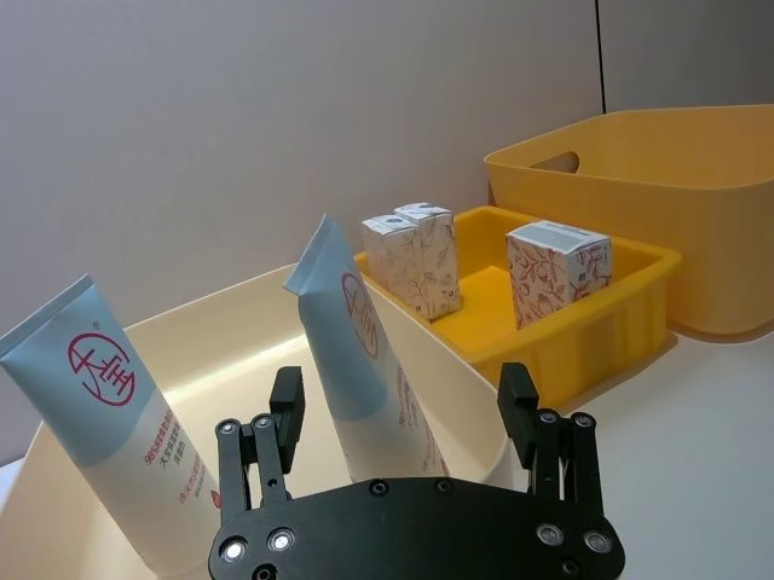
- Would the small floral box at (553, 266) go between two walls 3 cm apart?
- nope
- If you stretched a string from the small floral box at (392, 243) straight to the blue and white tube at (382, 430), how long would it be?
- 24.1 cm
